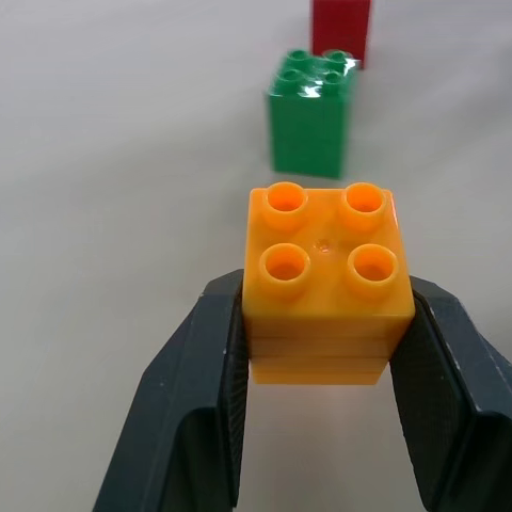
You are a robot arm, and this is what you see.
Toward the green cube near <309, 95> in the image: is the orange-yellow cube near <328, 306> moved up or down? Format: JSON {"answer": "up"}
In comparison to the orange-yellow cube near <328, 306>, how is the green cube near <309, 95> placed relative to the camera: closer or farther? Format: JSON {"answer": "farther"}
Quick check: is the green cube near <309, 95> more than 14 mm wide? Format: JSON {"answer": true}
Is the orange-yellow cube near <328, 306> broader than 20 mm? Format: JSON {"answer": true}
